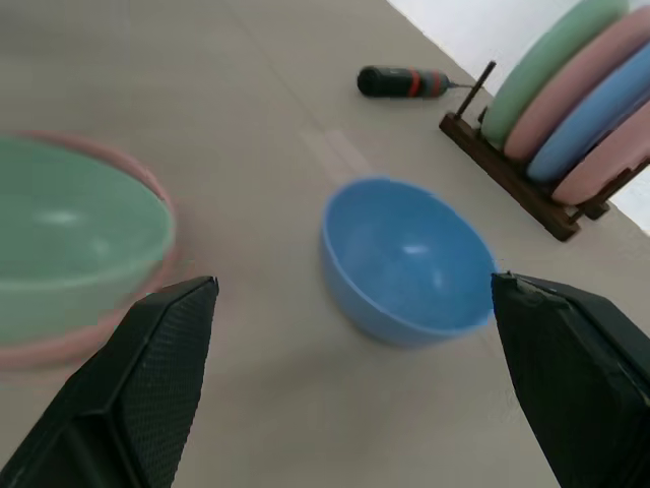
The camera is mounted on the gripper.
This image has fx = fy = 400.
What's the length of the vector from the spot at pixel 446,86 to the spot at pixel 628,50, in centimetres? 22.7 centimetres or so.
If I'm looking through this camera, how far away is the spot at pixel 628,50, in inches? Somewhere near 13.7 inches.
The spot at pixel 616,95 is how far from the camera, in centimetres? Maybe 34.2 centimetres.
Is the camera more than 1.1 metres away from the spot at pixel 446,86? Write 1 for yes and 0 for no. 0
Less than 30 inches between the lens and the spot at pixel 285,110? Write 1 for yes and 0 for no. 1
